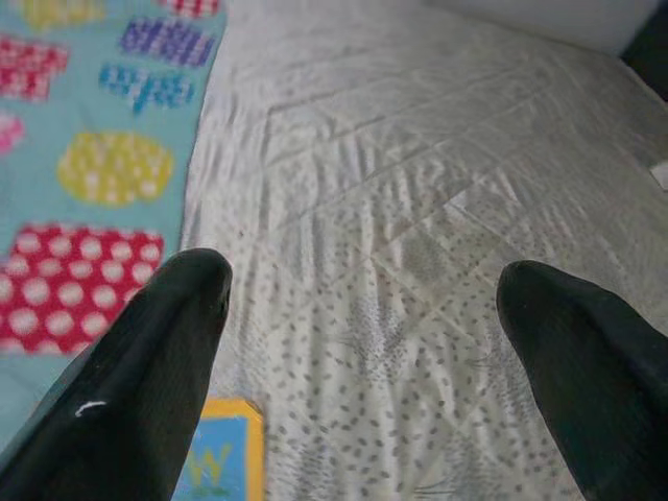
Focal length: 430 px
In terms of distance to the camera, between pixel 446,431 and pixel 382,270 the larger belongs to pixel 382,270.
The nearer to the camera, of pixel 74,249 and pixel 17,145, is pixel 74,249.
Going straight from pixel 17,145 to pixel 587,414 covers 599 mm.
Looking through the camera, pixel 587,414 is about 71 mm away.
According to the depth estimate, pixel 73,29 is 648 mm from the camera.
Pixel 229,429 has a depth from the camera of 350 mm.
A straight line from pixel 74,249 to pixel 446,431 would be 403 mm long.
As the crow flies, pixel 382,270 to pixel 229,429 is 249 mm.
